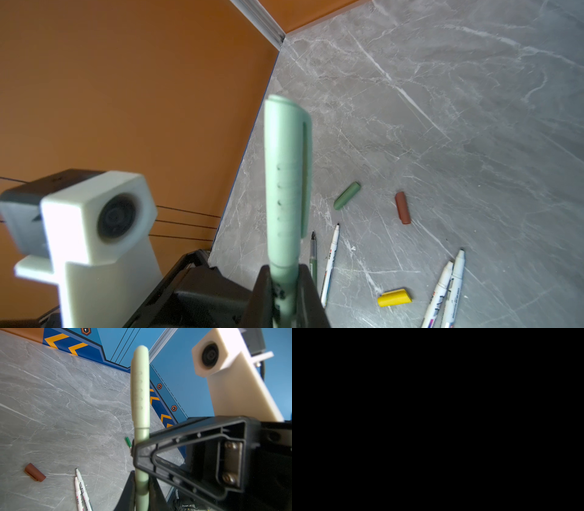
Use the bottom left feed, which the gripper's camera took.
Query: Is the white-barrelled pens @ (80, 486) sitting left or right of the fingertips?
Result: Left
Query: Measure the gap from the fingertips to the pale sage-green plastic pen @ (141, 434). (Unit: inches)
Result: 1.7 inches
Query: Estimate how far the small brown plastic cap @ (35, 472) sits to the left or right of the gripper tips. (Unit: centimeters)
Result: Left by 21.7 centimeters
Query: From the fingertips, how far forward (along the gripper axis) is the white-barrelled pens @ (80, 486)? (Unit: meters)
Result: 0.093 meters
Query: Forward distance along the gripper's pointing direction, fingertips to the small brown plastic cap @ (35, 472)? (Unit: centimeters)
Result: 8.1 centimeters
